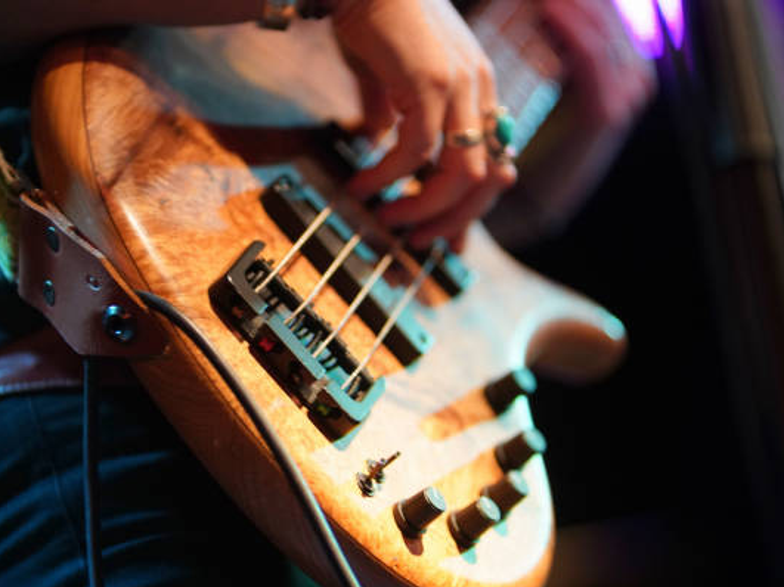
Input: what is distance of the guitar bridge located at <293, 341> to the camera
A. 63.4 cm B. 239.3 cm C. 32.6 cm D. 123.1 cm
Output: C
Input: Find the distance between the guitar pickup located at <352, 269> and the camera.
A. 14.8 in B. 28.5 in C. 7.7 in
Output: A
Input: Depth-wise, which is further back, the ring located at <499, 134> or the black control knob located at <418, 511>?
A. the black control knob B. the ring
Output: B
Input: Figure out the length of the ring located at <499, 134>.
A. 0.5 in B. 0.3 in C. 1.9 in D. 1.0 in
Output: D
